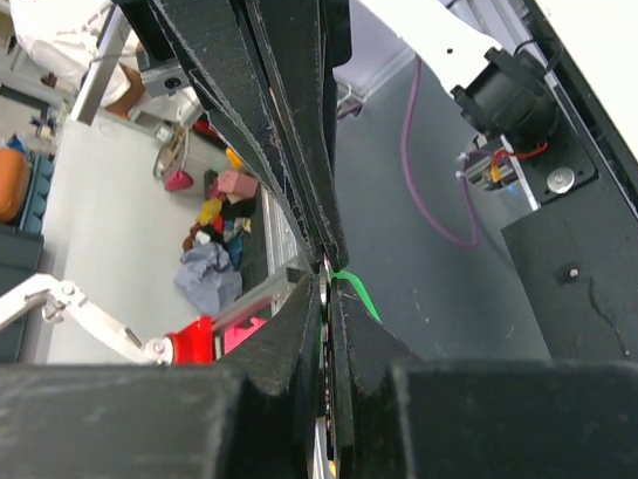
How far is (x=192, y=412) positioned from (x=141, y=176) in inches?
113.87

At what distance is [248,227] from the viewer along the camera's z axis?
2.614 m

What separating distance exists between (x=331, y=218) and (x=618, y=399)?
4.10 inches

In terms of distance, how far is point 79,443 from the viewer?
0.101 feet

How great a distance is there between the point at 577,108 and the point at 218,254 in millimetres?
2145

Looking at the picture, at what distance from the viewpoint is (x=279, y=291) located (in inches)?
33.22

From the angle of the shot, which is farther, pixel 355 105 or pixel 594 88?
pixel 355 105

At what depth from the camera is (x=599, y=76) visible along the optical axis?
506mm

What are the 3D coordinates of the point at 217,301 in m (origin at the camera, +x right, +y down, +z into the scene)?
(-0.528, 0.321, 2.426)

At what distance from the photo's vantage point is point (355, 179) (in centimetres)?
78.2

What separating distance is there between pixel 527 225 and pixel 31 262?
2.053 meters

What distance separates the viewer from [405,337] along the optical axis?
2.035 feet

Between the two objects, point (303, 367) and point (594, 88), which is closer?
point (303, 367)

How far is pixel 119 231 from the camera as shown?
2.440 m

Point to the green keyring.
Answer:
[362, 292]

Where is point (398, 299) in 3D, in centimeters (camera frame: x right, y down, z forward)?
(11.2, 8.4, 64.7)

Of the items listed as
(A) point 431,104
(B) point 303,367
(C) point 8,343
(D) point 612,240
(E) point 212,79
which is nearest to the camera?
(B) point 303,367

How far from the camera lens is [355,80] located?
0.808 meters

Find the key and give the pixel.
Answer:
[327,299]
